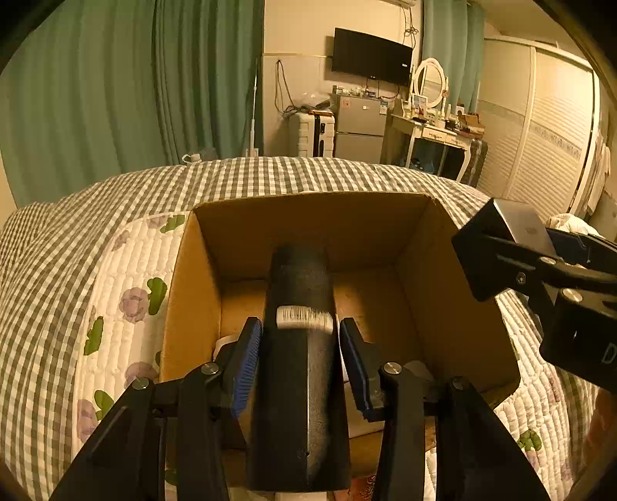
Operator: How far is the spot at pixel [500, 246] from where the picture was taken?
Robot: 73 millimeters
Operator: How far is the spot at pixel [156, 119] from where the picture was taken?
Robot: 1482 millimeters
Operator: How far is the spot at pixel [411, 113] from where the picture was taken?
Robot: 1555 millimeters
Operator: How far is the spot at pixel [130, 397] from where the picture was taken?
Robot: 54 millimeters
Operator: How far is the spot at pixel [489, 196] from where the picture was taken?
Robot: 1758 millimeters
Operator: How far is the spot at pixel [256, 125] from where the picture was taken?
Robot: 1772 millimeters
